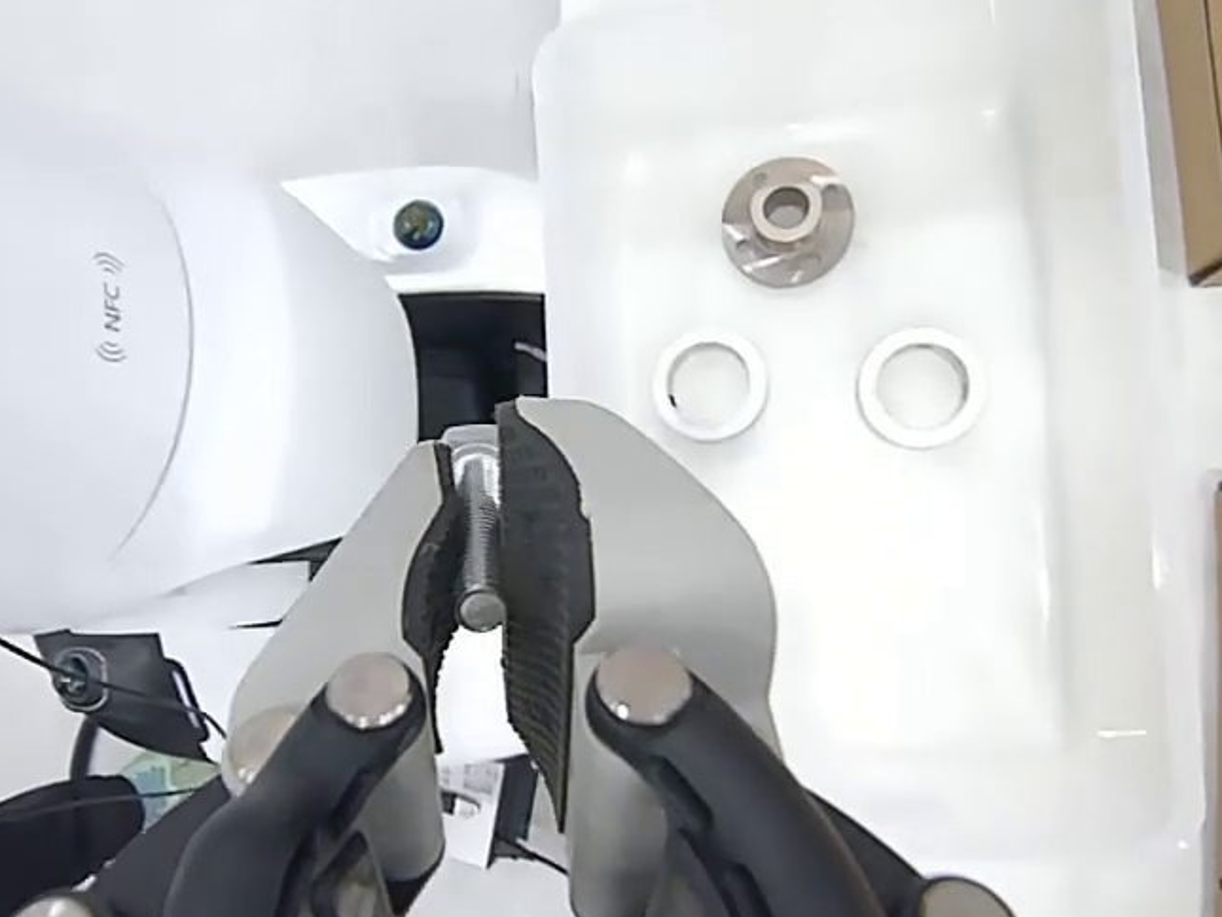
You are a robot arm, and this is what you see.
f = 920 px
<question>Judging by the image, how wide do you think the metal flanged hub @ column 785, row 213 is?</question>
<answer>56 millimeters</answer>
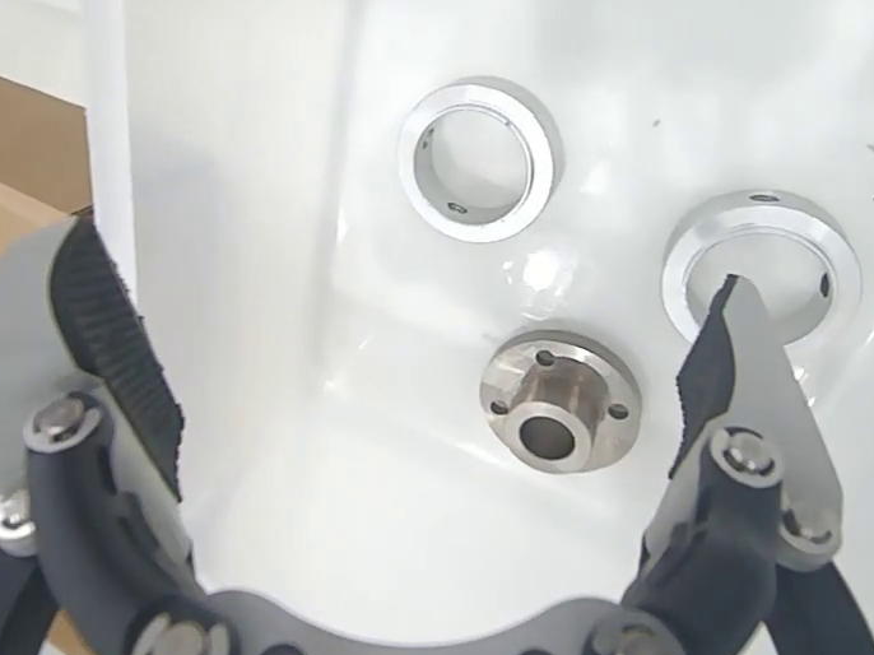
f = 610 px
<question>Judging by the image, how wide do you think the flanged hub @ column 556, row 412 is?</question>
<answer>55 millimeters</answer>
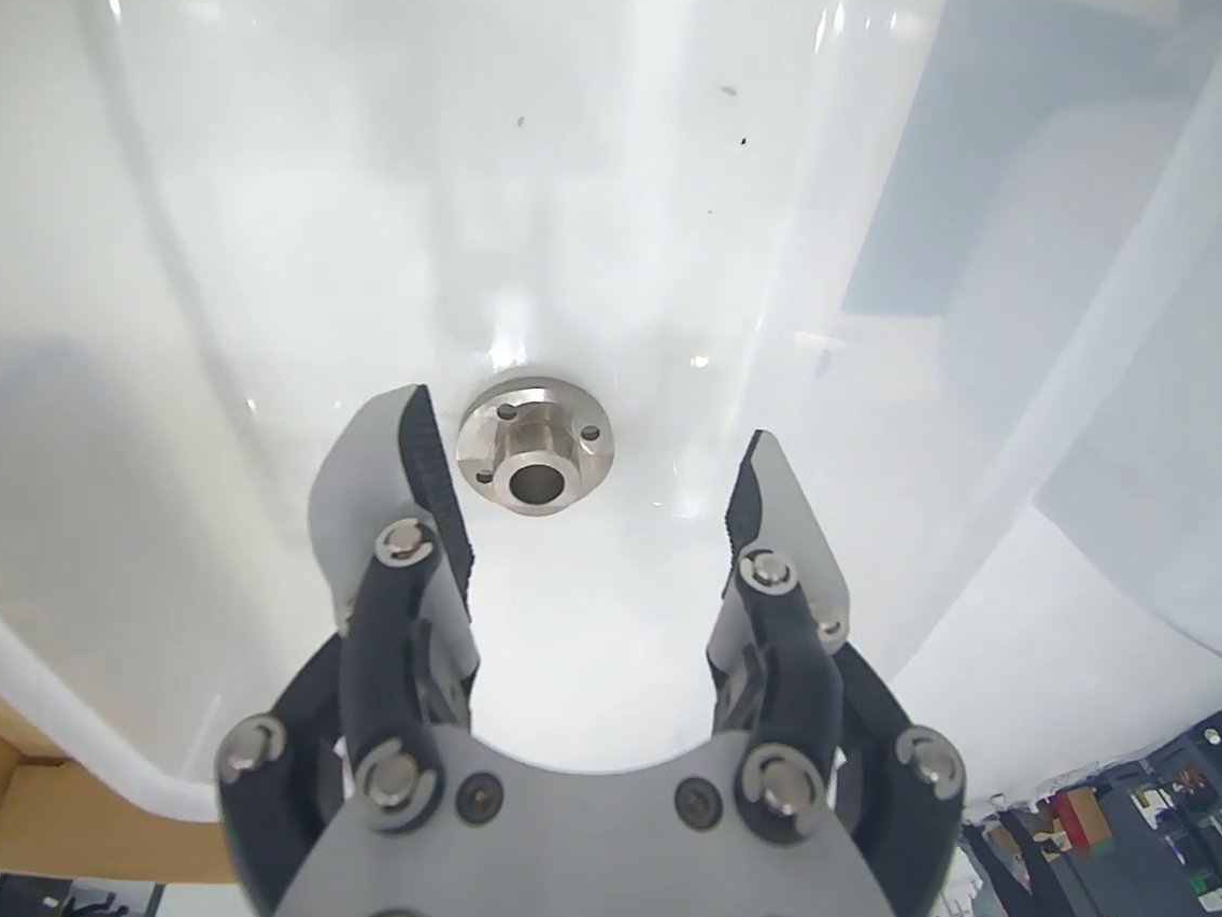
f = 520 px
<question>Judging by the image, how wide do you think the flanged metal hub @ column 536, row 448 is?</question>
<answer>53 millimeters</answer>
